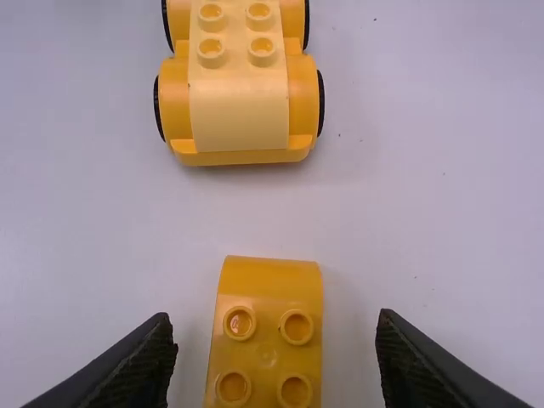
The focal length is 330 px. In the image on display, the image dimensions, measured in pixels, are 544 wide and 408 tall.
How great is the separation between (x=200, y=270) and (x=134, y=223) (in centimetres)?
3.2

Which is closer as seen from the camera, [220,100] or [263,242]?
[220,100]

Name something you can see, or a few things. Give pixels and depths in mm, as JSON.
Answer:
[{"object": "curved yellow four-stud brick", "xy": [266, 356], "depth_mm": 92}]

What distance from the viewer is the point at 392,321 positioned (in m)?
0.083

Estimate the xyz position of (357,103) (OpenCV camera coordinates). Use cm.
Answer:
(3.9, -4.8, 15.3)

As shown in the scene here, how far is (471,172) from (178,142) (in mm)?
121

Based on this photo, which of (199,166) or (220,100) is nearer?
(220,100)

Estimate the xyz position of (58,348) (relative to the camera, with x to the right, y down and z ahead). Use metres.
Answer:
(-0.073, 0.047, 0.112)

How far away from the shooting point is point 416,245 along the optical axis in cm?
12.9

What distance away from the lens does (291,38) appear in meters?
0.126

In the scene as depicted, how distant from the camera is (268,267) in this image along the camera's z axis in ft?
0.348

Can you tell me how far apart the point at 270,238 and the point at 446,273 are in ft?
0.222

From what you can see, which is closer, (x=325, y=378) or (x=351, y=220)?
(x=325, y=378)

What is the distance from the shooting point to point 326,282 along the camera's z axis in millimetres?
122

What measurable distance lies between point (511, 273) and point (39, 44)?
0.231 m

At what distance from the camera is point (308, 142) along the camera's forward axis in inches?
4.74

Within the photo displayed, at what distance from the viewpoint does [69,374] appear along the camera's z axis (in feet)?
0.357

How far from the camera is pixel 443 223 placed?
0.132m
